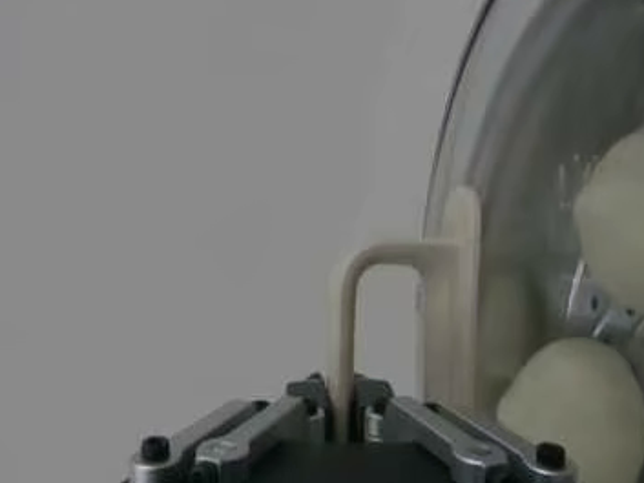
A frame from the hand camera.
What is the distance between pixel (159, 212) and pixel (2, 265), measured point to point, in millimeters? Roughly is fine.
127 mm.
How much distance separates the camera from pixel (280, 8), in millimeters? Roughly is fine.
482 mm.
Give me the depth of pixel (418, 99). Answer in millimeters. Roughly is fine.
494 mm.
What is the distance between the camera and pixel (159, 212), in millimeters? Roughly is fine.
471 mm.
